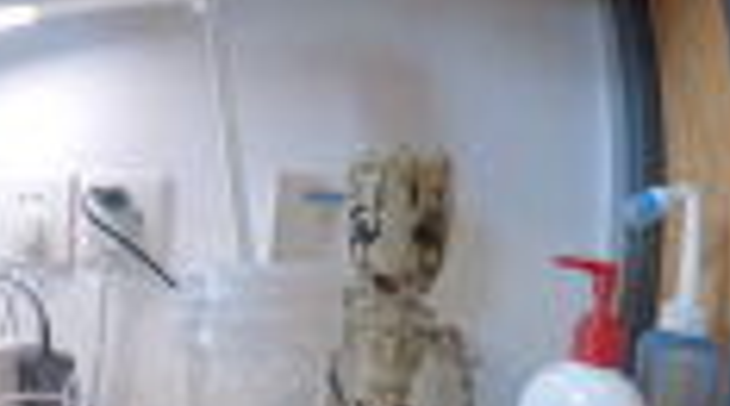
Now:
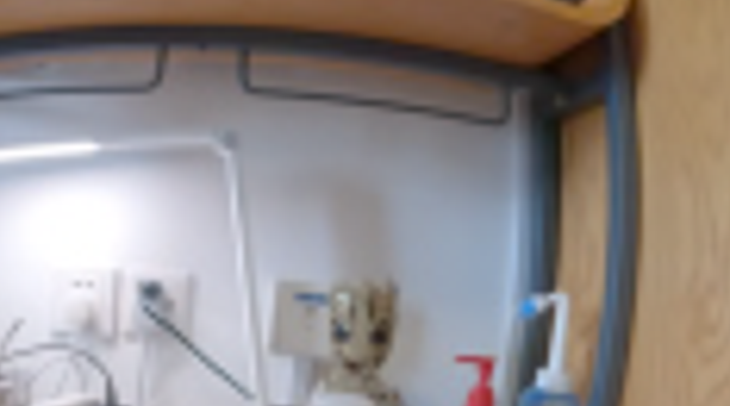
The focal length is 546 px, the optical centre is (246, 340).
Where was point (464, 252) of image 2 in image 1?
[544, 149]
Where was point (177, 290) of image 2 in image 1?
[148, 199]
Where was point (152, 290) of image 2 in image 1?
[114, 199]
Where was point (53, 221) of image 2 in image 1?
out of view
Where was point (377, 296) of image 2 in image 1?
[421, 171]
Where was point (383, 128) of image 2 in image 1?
out of view
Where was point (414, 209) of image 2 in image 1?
[473, 87]
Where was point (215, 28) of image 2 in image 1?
out of view
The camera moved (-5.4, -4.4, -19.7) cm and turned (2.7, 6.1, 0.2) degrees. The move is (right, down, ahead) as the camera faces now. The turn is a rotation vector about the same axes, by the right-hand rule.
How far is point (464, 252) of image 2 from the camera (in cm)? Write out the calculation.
Same point in image 1: (544, 149)
Lens distortion: too large to triangulate
Depth by eye ~ 66.0 cm
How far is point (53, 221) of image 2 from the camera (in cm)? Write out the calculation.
Same point in image 1: out of view, so can't triangulate
Depth by eye ~ 66.0 cm
